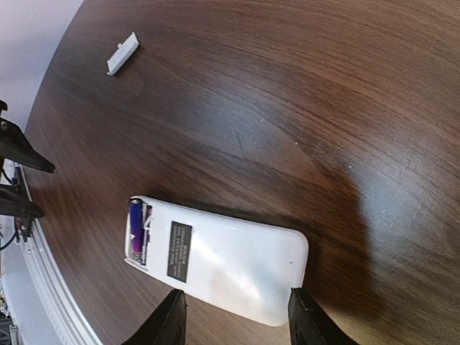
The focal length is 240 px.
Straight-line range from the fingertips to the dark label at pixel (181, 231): 0.063 m.
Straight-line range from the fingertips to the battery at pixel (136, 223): 0.099 m.
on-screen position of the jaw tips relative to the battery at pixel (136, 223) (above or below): Below.
